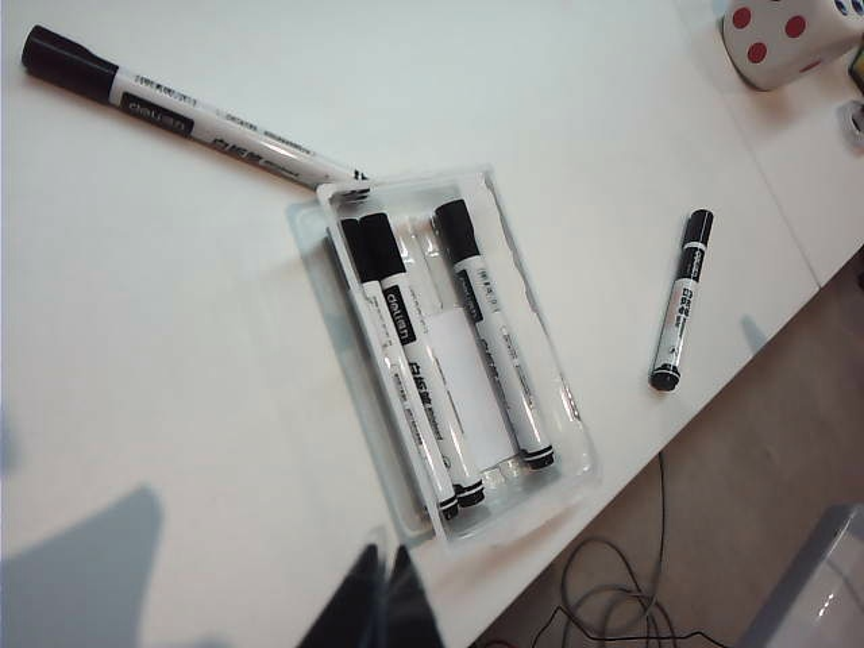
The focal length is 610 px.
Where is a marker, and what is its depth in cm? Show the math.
Location: (496, 340)
Edges: (445, 204), (542, 466)
Apparent size = √((542 - 445)² + (466 - 204)²) = 279 px
Real size ≈ 14.1 cm
Depth = focal length × real size / apparent size = 610 × 14.1 / 279 = 30.8 cm
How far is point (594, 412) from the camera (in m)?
0.351
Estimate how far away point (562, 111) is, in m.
0.404
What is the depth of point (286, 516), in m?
0.249
